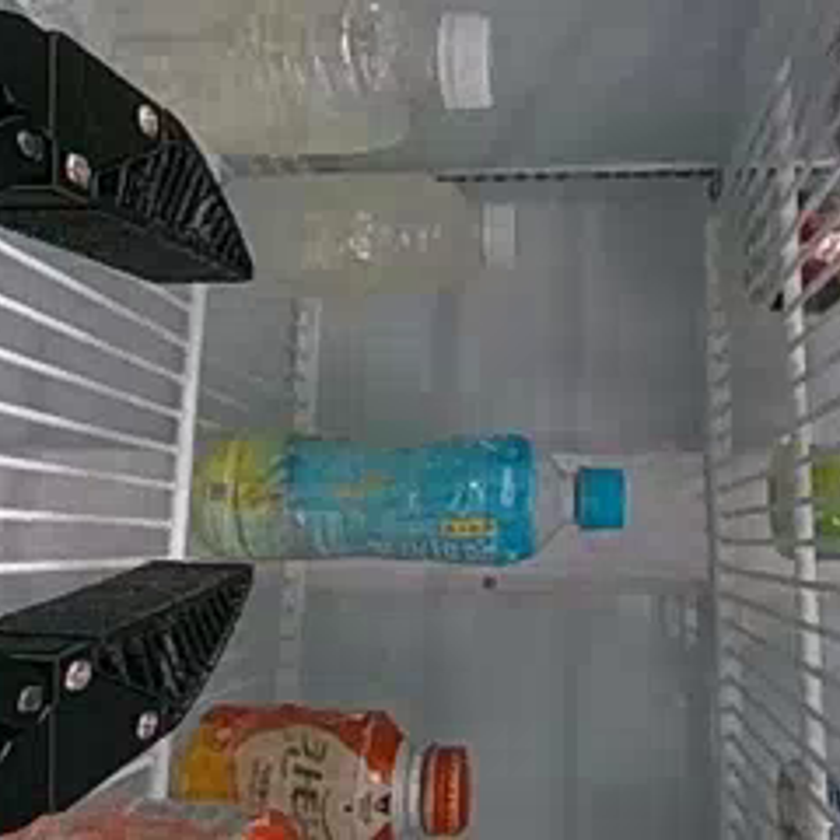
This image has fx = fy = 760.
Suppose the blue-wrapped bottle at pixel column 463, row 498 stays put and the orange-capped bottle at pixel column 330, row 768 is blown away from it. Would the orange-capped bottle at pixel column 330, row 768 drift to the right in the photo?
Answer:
no
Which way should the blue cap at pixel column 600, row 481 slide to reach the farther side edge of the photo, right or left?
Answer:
left
